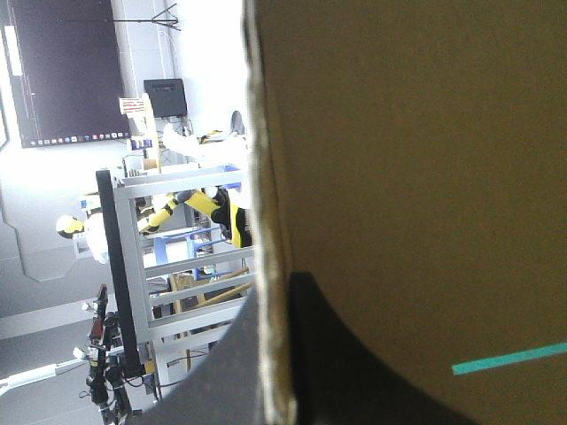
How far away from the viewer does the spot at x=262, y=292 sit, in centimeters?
10.2 cm

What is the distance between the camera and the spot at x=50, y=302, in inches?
218.2 in

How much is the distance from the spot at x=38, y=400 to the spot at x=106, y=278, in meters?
1.730 m

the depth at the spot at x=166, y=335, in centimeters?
170.2 cm

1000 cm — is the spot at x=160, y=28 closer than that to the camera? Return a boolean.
true

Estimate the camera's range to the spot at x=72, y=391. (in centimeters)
429.5 cm

